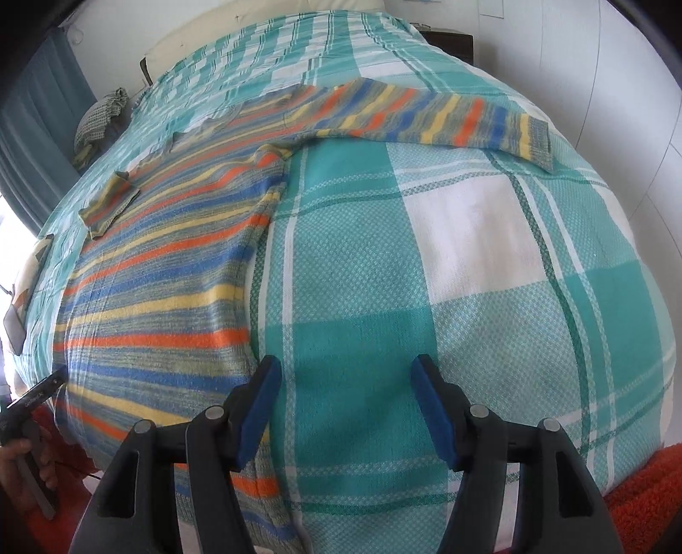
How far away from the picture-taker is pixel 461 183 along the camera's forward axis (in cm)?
15.2

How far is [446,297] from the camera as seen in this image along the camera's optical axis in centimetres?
12.3

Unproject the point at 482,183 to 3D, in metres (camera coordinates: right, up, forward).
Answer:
(0.092, 0.073, 0.148)

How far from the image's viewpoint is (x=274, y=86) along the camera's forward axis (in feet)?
1.130

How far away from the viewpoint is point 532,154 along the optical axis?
14.8 cm

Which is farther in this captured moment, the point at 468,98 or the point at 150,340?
the point at 468,98

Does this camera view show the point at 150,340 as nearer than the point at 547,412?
No

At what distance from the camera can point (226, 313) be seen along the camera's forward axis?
13.7 cm

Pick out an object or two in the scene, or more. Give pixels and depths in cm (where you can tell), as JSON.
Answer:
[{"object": "bedspread", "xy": [426, 298], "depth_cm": 12.5}, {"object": "bundled checked cloth", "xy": [99, 114]}]

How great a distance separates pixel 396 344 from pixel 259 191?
0.157 metres

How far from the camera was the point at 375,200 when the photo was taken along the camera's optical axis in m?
0.160

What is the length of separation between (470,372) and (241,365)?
11.3 centimetres

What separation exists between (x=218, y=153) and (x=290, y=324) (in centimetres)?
24.6

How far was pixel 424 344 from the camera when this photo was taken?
0.117 metres

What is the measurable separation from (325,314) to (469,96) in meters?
0.280

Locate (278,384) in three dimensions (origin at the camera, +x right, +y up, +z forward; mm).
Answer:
(-29, -40, 106)

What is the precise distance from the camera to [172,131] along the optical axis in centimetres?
38.9

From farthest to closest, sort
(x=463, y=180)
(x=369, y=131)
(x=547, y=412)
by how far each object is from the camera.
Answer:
1. (x=369, y=131)
2. (x=463, y=180)
3. (x=547, y=412)
